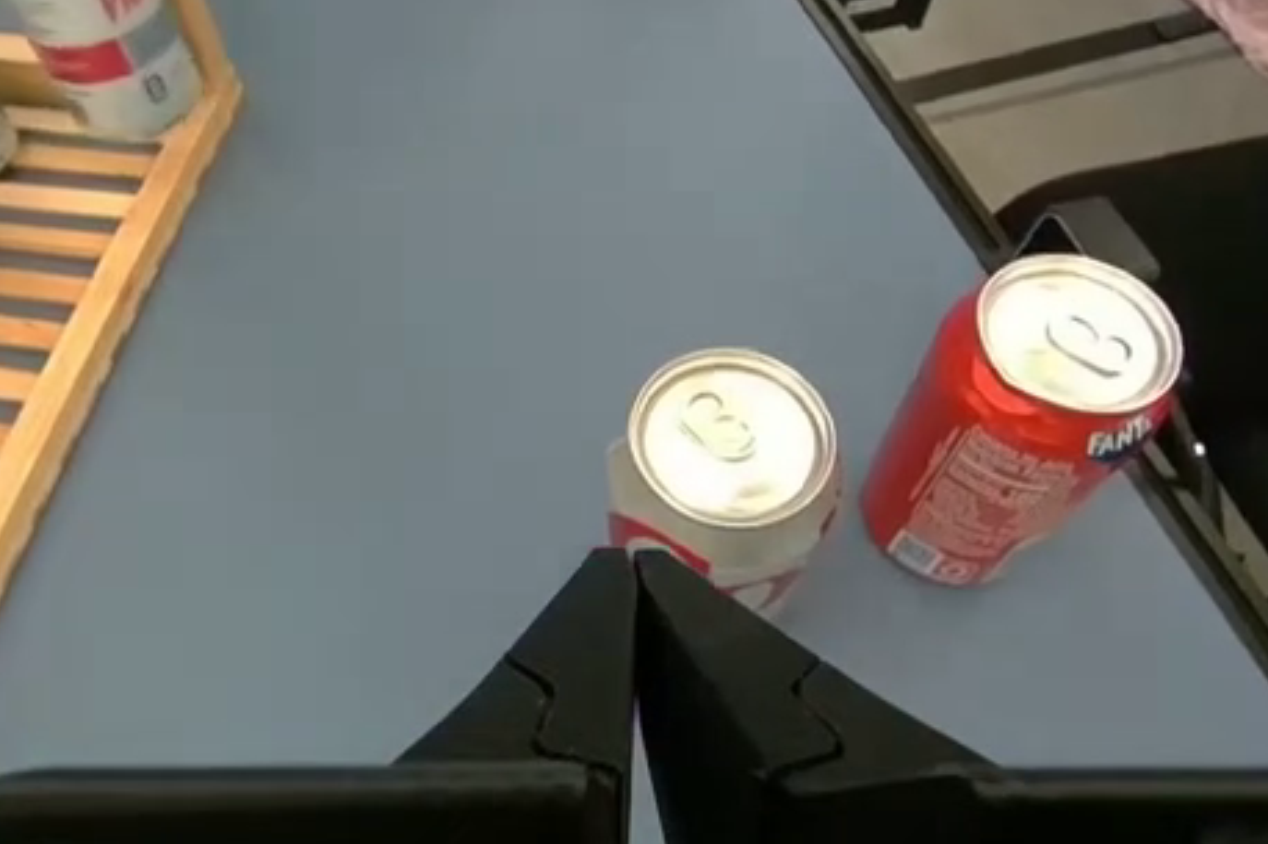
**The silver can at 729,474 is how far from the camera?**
0.233 metres.

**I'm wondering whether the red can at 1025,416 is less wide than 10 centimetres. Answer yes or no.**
Yes.

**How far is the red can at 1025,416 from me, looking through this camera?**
0.249 metres.

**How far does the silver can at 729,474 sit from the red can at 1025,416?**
0.089 metres.

